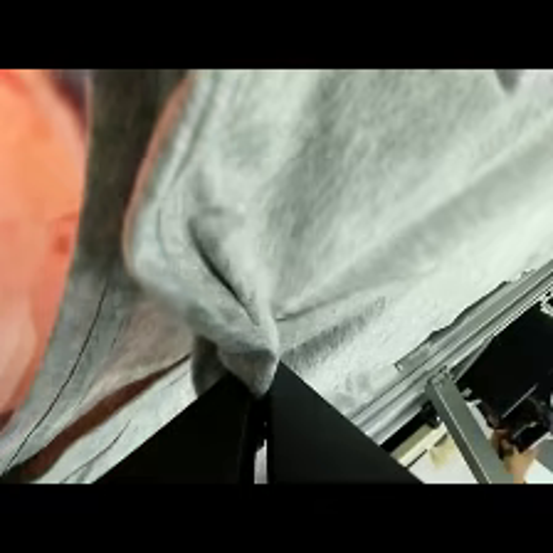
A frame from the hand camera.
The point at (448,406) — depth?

621 mm

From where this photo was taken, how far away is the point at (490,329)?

696 mm

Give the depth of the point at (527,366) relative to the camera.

714 mm

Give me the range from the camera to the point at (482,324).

688 mm

